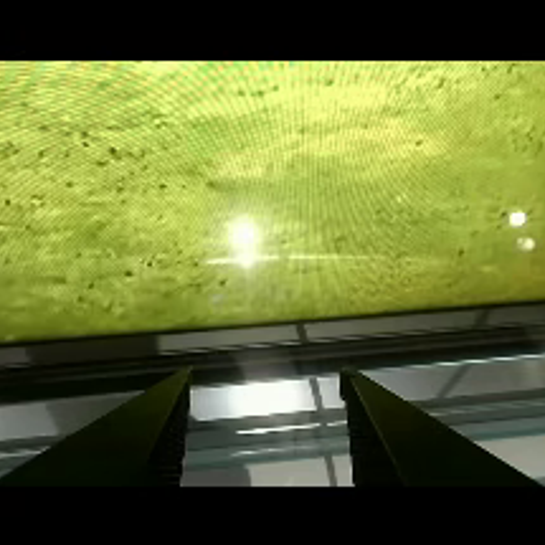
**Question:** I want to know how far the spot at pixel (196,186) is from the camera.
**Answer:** The distance from the camera to the spot at pixel (196,186) comes out to 0.250 m.

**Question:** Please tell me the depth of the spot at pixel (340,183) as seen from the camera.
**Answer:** The distance from the camera to the spot at pixel (340,183) comes out to 0.256 m.

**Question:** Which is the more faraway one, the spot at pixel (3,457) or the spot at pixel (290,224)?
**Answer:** Between the spot at pixel (3,457) and the spot at pixel (290,224), the more distant from the lens is the spot at pixel (3,457).

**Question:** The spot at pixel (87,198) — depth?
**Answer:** The camera sees the spot at pixel (87,198) at a depth of 0.249 m.

